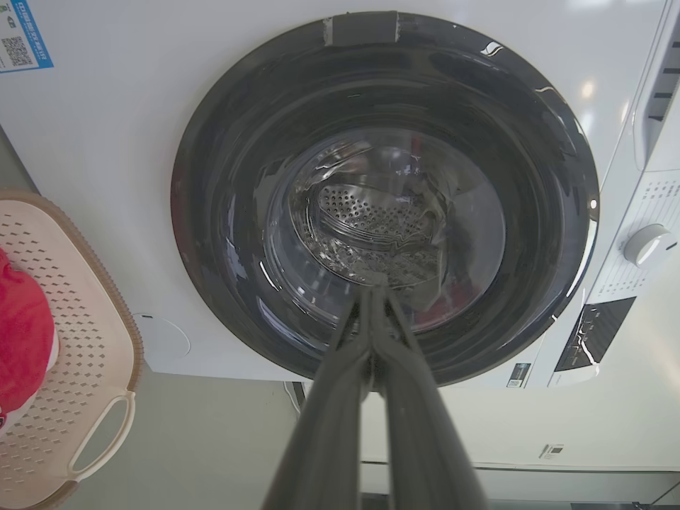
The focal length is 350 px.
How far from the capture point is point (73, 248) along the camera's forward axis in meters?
0.461

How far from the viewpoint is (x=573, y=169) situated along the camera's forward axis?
37.0cm

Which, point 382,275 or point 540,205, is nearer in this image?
point 540,205

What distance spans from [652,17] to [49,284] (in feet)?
2.568

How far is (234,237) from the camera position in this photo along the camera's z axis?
47.4 cm

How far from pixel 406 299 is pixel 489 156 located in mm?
244

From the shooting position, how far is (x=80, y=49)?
1.428 feet

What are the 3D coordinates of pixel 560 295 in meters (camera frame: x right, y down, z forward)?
(0.295, 0.053, 0.433)

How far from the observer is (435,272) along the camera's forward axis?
0.496 metres

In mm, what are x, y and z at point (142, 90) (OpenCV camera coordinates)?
(-238, -199, 444)

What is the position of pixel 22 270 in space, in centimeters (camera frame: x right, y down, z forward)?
(-40.8, 2.1, 47.1)

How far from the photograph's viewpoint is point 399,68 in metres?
0.353

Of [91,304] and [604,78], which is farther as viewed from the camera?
[91,304]

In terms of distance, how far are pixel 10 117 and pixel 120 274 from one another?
0.257 meters

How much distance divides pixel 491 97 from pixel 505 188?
0.328 feet

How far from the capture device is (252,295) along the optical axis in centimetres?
51.8

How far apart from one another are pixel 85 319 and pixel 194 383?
518 mm

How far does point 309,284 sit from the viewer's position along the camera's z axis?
0.553 metres

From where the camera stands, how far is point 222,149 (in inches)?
16.34

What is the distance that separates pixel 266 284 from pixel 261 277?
0.014 metres
